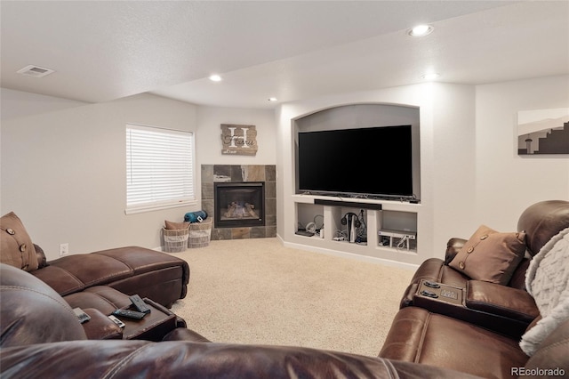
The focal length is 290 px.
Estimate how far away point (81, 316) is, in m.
1.375
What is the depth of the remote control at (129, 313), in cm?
156.9
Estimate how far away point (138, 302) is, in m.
1.676
